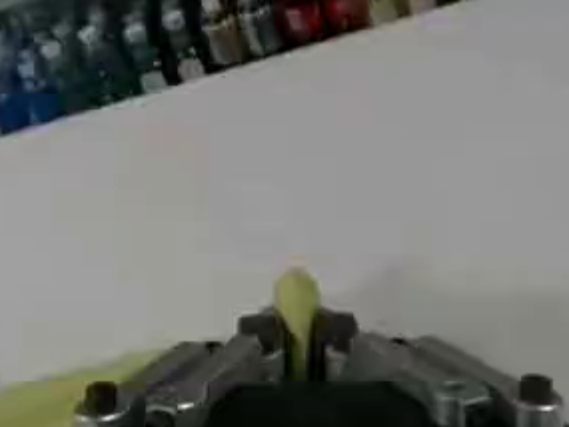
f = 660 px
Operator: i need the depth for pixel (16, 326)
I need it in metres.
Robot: approx. 0.308 m
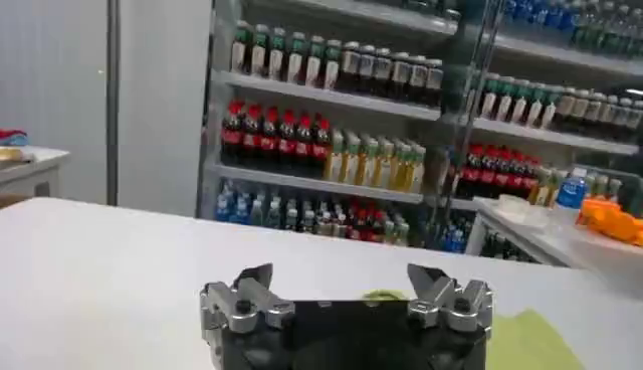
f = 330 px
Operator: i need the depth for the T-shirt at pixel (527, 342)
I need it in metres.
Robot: approx. 0.440 m
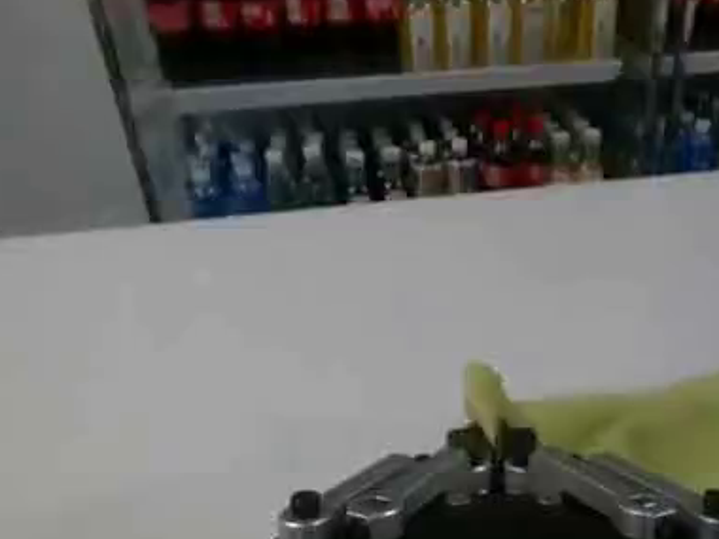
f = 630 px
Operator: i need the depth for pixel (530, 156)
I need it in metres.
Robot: approx. 1.253 m
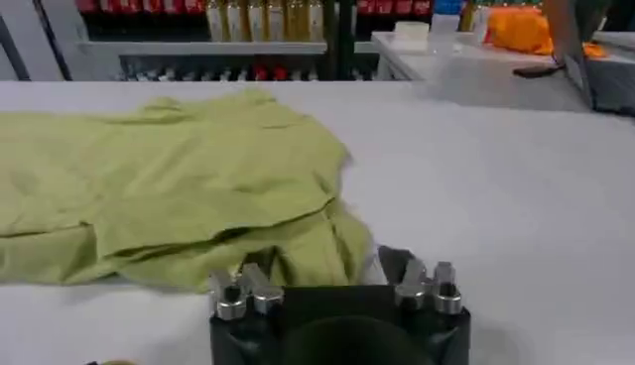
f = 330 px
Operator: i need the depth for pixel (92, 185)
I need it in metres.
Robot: approx. 0.289 m
